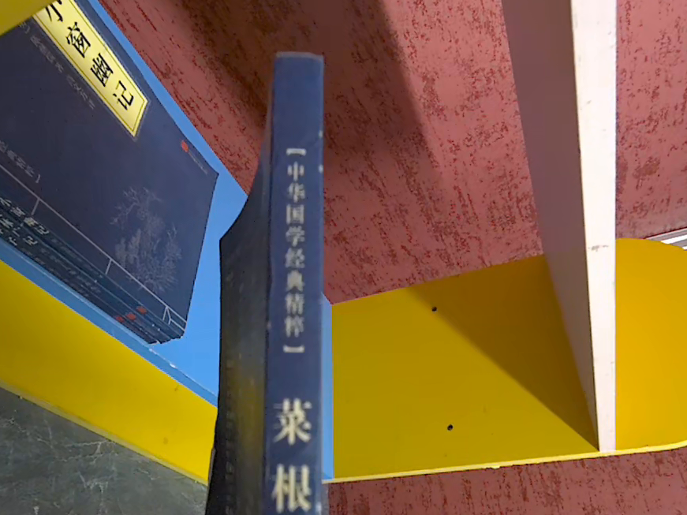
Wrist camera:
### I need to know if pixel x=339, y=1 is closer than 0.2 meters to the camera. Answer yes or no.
no

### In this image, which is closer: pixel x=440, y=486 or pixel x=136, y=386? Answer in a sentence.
Pixel x=136, y=386 is closer.

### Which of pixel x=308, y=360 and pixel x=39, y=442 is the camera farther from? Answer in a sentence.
Pixel x=39, y=442 is the more distant one.

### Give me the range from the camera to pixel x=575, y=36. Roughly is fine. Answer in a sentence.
The camera is 0.18 meters from pixel x=575, y=36.

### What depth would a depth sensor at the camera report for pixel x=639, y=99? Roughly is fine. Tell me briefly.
Looks like 0.70 meters.

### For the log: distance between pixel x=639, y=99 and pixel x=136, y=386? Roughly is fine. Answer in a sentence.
That's roughly 0.66 meters.

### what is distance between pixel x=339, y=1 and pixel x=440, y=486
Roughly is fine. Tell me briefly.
Somewhere around 0.71 meters.

